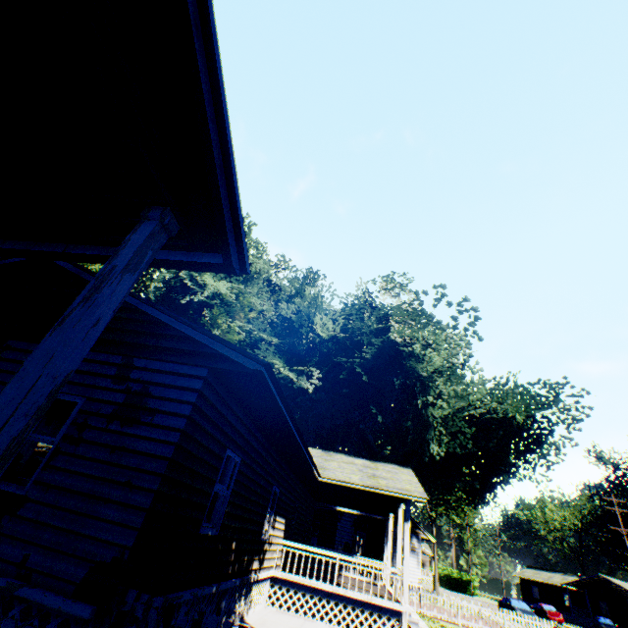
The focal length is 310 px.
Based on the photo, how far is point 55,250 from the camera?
3631 millimetres

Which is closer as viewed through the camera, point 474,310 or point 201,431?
point 201,431

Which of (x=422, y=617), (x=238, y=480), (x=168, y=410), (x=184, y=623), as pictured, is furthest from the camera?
(x=422, y=617)

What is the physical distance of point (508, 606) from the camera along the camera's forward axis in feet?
94.0

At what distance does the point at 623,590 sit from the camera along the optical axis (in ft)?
147

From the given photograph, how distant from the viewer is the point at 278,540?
12.4m

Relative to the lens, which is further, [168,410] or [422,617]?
[422,617]

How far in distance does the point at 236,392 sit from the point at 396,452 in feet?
79.0

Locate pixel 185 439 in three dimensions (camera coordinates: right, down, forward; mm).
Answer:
(-2195, 2145, 5383)

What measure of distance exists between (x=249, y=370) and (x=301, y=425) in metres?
29.2

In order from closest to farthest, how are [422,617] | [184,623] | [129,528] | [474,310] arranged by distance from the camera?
1. [184,623]
2. [129,528]
3. [422,617]
4. [474,310]

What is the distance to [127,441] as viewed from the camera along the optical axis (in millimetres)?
5230

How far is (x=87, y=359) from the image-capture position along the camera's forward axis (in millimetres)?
6320

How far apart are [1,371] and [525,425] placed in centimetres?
2508

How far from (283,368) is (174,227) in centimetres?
1846

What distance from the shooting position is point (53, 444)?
5.38m

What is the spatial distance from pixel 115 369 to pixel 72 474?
1846 millimetres

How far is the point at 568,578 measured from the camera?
54906mm

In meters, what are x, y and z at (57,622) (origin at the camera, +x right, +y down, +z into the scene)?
(-3.27, 3.93, 4.00)

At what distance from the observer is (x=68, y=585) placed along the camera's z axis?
13.6ft

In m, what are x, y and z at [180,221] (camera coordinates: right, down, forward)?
(-1.33, -0.92, 3.12)

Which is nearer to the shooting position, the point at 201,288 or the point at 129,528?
the point at 129,528

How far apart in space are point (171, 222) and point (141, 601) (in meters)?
4.77
